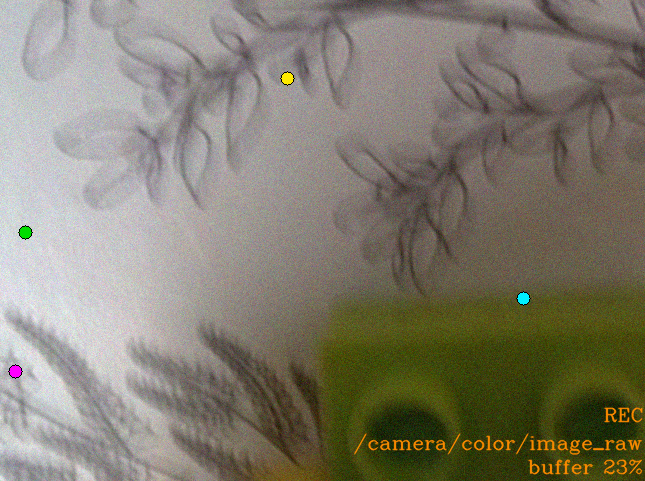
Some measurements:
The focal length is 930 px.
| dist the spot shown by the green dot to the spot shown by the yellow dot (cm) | 2.9 |
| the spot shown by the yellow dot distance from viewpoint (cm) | 8.6 |
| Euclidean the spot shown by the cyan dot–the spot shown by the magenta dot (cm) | 5.0 |
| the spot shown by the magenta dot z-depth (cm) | 9.8 |
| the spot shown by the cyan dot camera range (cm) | 8.7 |
